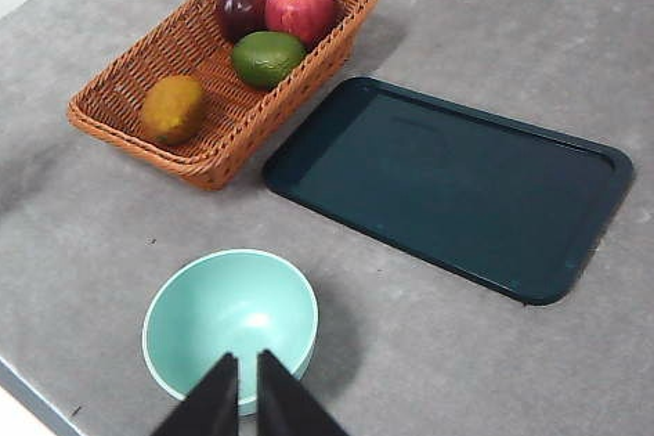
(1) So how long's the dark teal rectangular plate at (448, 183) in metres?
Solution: 0.269
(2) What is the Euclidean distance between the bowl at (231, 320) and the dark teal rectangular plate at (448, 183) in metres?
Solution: 0.212
